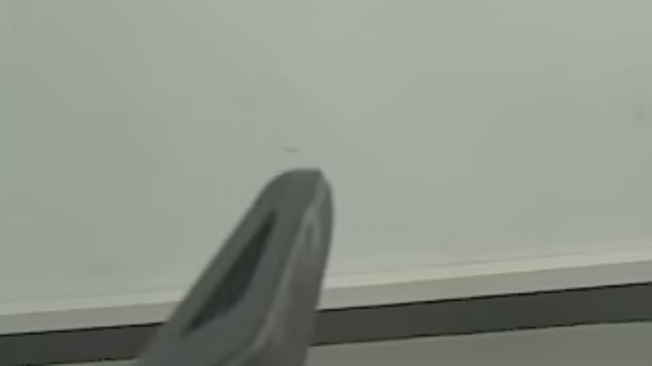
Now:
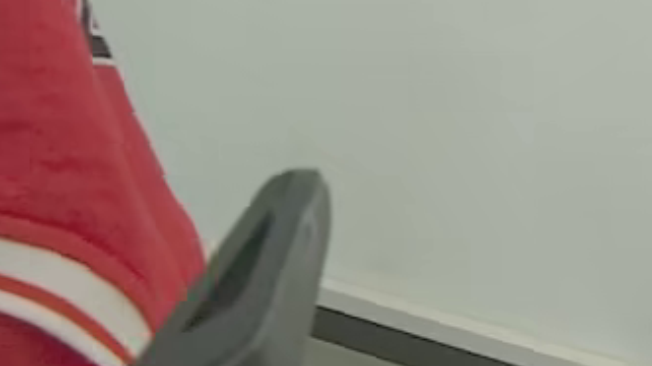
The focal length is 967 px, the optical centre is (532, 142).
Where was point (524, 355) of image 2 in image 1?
hidden
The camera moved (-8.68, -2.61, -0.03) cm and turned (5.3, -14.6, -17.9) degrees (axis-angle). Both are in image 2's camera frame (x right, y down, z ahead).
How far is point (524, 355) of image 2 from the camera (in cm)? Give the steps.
Match in image 1: hidden, so can't triangulate
Estimated depth ≈ 85.9 cm
